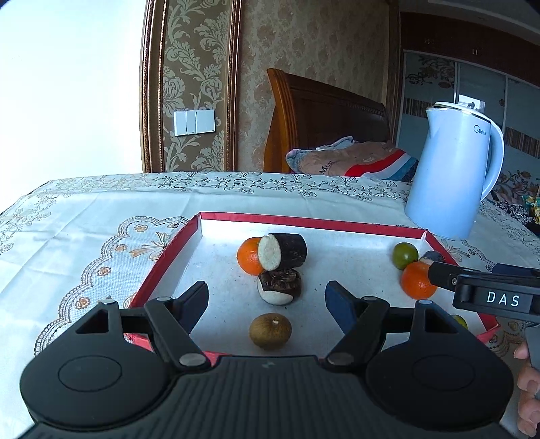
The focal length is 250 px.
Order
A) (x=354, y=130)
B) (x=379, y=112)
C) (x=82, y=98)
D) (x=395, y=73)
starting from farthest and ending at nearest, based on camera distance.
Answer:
(x=395, y=73), (x=379, y=112), (x=354, y=130), (x=82, y=98)

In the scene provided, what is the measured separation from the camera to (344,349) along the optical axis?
2.53 inches

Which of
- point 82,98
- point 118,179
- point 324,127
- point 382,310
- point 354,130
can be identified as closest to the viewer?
point 382,310

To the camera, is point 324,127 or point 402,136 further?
point 402,136

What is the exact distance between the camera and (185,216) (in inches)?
14.69

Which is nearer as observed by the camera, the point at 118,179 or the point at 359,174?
the point at 118,179

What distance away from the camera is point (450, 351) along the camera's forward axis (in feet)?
0.172

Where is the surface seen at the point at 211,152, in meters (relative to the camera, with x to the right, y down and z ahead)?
(-0.222, -0.288, 0.963)

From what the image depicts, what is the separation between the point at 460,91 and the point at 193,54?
347.1cm

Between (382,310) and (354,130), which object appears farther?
(354,130)

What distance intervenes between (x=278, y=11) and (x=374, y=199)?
114.9 cm

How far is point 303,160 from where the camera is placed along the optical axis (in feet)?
3.591

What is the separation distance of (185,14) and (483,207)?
115.9 cm

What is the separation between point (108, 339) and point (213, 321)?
0.499ft

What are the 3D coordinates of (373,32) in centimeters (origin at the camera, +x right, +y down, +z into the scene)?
(103.0, -185.2, 175.0)

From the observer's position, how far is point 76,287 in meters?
0.212

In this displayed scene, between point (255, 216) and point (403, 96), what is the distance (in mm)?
3721

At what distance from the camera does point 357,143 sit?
150.1 cm

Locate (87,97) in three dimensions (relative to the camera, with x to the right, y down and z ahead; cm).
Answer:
(-56.6, -40.2, 57.1)

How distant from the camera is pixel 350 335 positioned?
0.234 feet

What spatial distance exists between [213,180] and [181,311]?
17.91 inches

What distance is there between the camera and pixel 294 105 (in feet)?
3.750

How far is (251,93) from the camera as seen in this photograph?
1.060m
